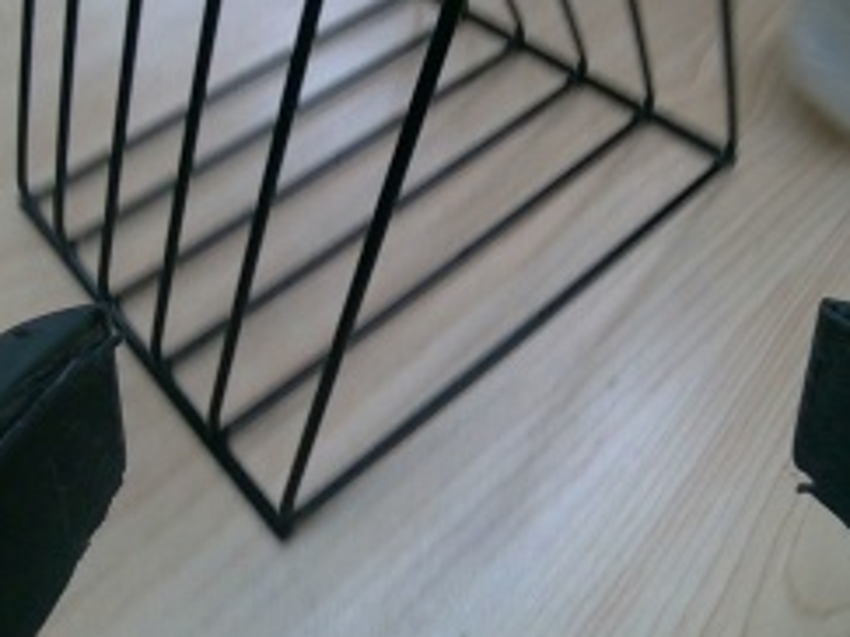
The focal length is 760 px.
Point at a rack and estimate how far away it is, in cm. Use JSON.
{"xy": [334, 201], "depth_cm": 26.1}
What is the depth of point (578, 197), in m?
0.255
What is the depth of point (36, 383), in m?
0.075
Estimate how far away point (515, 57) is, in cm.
30.1
